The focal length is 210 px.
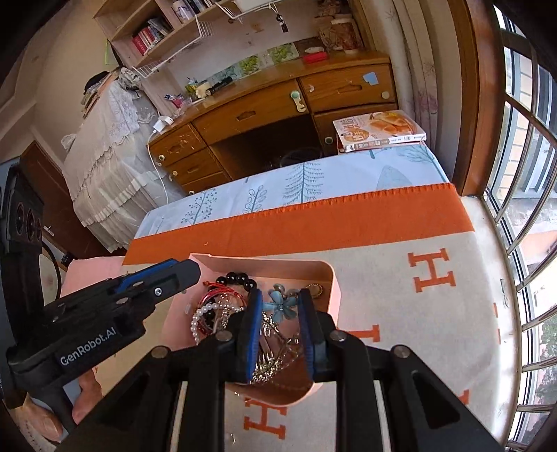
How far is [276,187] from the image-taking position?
0.335 m

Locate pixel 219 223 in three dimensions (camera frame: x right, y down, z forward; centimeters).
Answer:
(-9.8, -2.7, 33.7)

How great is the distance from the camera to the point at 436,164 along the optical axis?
235 mm

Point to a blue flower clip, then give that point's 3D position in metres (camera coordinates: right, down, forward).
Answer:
(279, 306), at (0.000, 0.068, 0.210)

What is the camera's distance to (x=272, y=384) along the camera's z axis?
0.165 meters

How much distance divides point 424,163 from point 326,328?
0.955 ft

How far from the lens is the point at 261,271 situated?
0.749ft

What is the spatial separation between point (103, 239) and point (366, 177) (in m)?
2.439

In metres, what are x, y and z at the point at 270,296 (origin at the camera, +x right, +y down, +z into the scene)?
(-0.010, 0.062, 0.228)

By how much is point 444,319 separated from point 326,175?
0.825 feet

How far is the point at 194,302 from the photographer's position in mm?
244

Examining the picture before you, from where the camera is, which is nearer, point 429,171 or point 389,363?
point 389,363

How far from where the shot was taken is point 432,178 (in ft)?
0.738

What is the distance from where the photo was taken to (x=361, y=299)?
18.9cm

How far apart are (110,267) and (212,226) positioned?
76.7 centimetres

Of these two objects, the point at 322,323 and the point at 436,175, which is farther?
the point at 436,175

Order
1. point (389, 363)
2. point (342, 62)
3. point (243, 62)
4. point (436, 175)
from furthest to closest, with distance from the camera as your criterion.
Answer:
point (243, 62) > point (342, 62) > point (436, 175) > point (389, 363)

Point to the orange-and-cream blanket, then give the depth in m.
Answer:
(435, 313), 0.149 m

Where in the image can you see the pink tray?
[332, 278]

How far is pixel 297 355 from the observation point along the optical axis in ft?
0.558
